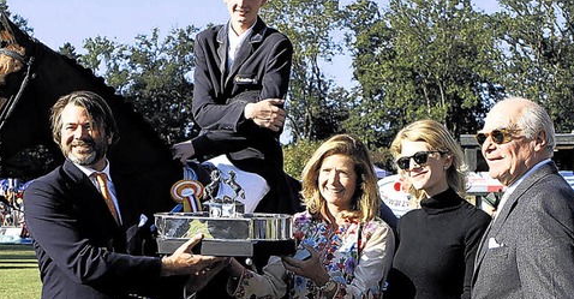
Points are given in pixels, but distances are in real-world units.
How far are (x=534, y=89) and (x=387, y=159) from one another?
1069 cm

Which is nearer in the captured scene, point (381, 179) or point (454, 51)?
point (381, 179)

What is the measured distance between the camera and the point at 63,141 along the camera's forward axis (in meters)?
4.12

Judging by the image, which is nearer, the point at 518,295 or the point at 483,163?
the point at 518,295

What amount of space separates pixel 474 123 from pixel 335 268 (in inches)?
2461

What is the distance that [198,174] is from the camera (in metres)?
5.63

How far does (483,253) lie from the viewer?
3.72 meters

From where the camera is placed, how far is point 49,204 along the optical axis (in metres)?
3.94

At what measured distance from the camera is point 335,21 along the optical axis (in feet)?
219

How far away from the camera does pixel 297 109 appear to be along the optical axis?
66804 millimetres

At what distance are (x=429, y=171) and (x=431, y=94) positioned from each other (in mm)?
62232

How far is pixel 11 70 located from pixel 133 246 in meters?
2.10

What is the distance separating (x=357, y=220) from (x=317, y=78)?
62.9 m

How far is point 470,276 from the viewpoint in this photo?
4289 mm

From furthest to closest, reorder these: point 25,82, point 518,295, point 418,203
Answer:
point 25,82 → point 418,203 → point 518,295

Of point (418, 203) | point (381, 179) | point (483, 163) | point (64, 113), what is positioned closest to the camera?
point (64, 113)

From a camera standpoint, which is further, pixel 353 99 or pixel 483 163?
pixel 353 99

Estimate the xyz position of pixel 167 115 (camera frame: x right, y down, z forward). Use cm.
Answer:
(-810, -228, 6361)

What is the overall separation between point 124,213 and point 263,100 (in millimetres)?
1330

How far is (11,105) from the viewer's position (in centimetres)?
576

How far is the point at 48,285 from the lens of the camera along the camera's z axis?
4.01 metres

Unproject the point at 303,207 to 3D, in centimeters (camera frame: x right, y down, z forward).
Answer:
(11, 38, 608)

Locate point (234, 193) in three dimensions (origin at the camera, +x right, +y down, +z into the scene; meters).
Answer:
(-0.31, 0.26, 5.48)
